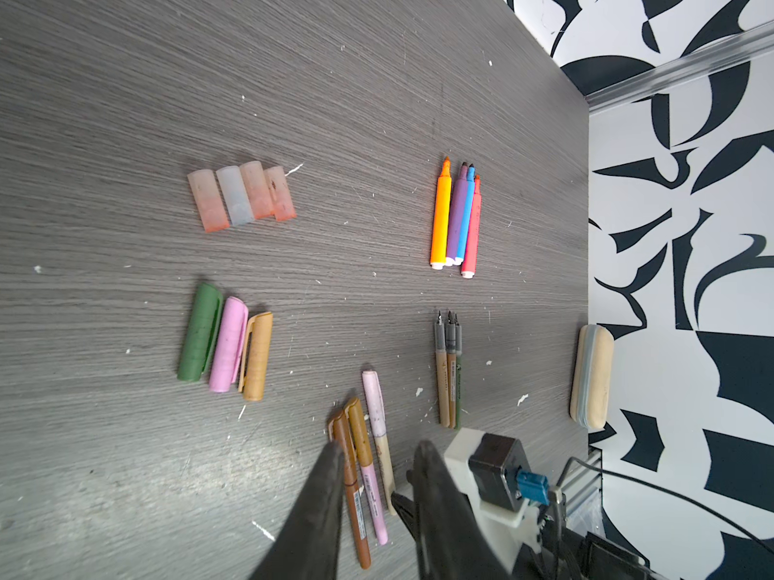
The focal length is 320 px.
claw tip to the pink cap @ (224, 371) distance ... 16 centimetres
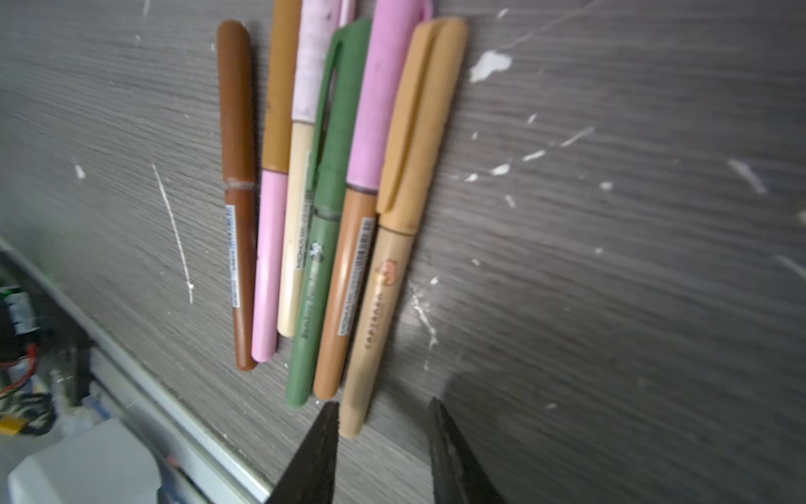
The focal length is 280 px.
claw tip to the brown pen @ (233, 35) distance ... 14 centimetres
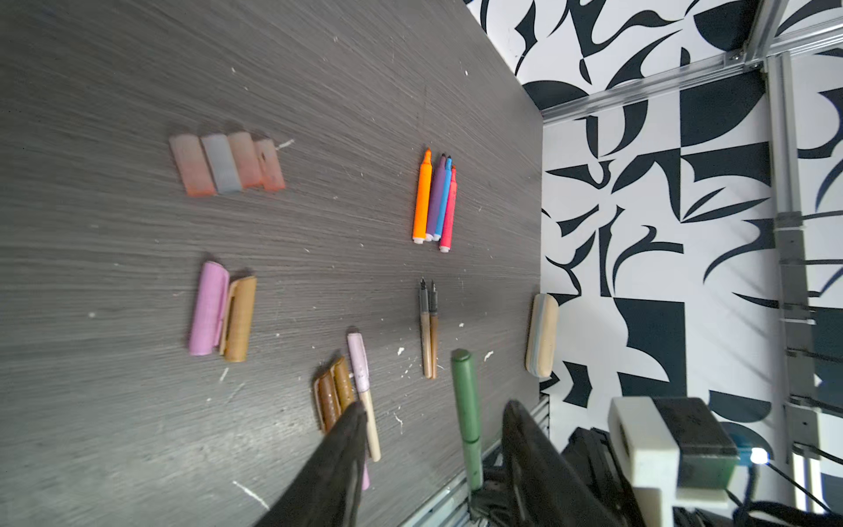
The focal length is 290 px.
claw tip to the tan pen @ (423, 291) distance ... 29 centimetres
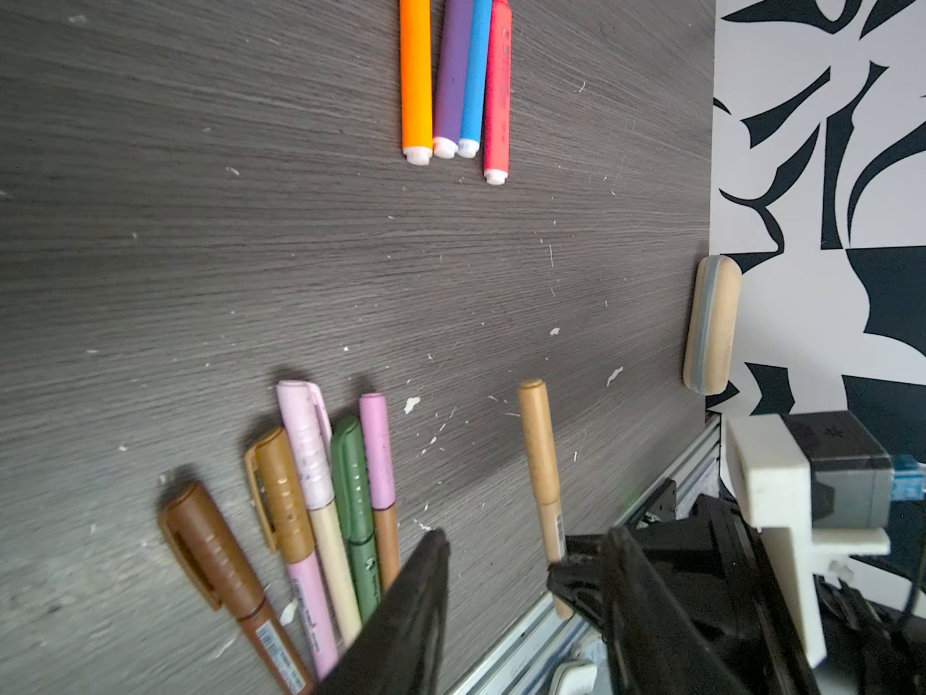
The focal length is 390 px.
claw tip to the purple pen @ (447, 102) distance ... 21 centimetres
